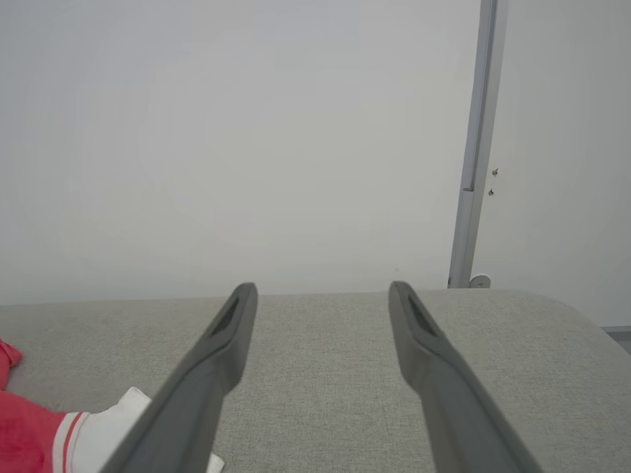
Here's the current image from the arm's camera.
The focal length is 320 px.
### At what distance from the camera does the spot at (373, 122) appear?
0.525 m

### Nearer to camera: the spot at (399, 454), or the spot at (226, 254)?
the spot at (399, 454)

### Relative to the spot at (411, 432), how far back does the spot at (132, 383) sit?
0.062 m

### How far into the scene is the spot at (622, 291), counting from the camera?
0.727 m

### Find the depth of the spot at (338, 65).
0.493 m

